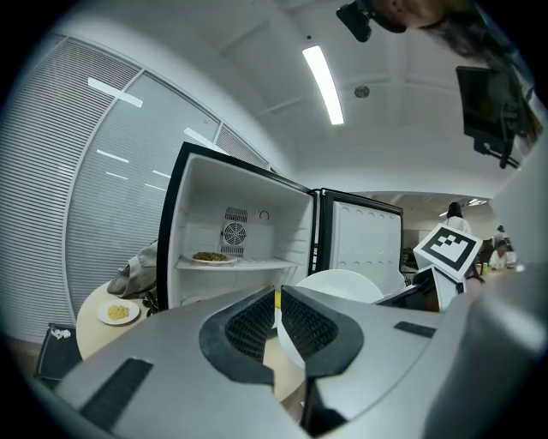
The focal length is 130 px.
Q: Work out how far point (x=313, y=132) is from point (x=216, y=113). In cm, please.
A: Estimated: 218.5 centimetres.
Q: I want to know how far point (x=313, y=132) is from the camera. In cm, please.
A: Approximately 256.2 centimetres.
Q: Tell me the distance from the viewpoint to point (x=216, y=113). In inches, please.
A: Estimated at 49.6 inches.
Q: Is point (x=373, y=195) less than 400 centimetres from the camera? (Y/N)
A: Y.
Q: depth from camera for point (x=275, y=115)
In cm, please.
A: The depth is 223.5 centimetres.
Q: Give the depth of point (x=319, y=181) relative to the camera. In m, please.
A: Approximately 2.686 metres.
